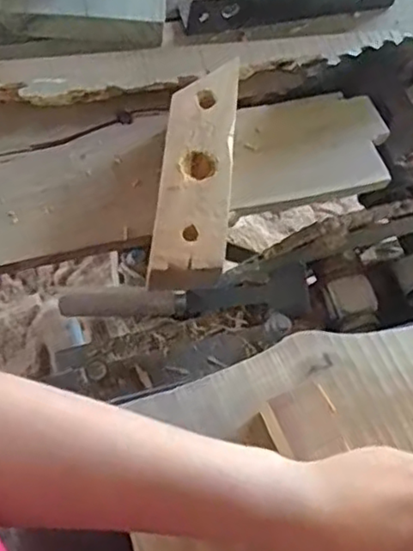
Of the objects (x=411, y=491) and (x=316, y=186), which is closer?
(x=411, y=491)

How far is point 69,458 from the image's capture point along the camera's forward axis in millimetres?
329

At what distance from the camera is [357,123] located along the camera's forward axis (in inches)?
25.94

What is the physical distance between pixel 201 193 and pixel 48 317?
2.754 ft

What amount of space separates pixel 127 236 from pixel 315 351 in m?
0.195

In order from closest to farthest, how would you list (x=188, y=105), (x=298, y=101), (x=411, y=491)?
(x=411, y=491)
(x=188, y=105)
(x=298, y=101)

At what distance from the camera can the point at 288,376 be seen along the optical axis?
0.564 m

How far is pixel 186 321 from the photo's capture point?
0.700 meters

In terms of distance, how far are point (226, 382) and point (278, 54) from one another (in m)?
0.353

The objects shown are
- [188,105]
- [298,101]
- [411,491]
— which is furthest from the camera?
[298,101]

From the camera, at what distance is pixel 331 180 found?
62.4 centimetres

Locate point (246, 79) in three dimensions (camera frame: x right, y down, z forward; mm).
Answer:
(42, -207, 657)

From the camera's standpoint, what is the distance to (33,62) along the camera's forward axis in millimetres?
618

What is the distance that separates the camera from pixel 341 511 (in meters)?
0.324

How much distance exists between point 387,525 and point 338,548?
0.026m

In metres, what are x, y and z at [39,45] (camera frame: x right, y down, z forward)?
(-0.181, -0.248, 0.663)

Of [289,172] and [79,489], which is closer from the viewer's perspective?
[79,489]

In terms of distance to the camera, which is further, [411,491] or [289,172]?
[289,172]

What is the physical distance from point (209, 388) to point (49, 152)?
27.1cm

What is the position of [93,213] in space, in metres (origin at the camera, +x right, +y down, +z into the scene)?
(-0.105, -0.058, 0.584)

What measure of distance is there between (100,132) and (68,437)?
36.7cm

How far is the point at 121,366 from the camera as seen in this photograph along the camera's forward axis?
640 mm

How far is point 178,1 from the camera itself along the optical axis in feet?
2.344
